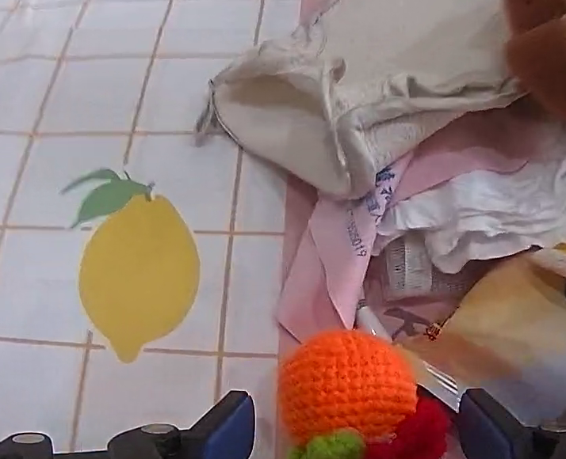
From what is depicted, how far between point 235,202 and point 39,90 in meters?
0.12

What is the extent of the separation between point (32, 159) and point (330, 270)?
0.480 ft

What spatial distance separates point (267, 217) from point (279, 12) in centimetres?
12.6

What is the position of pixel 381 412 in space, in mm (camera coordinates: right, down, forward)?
(27, 52, 159)

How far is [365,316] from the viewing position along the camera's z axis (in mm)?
199

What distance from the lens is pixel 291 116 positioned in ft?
0.75

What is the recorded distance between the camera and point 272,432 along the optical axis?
0.619 feet

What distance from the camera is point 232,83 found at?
0.797 feet

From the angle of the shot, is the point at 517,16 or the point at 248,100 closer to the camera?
the point at 517,16

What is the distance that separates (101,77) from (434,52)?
0.513 feet

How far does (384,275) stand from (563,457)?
123mm

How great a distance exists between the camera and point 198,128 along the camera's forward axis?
252 mm

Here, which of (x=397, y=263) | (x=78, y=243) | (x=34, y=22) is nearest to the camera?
(x=397, y=263)

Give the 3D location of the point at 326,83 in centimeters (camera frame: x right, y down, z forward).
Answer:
(1.4, -4.9, 19.5)

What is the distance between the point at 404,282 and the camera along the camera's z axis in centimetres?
20.0

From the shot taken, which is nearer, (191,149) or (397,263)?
(397,263)

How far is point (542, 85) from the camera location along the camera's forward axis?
0.17 metres

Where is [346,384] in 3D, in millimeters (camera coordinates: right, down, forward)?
(17, 43, 160)

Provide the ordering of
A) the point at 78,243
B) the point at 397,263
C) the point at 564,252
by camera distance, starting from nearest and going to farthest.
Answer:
the point at 564,252 < the point at 397,263 < the point at 78,243

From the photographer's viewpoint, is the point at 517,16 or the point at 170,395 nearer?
the point at 517,16

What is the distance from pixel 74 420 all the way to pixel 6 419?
0.092 feet

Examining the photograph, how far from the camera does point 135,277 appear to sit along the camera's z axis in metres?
0.22

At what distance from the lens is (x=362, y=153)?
18.5 cm
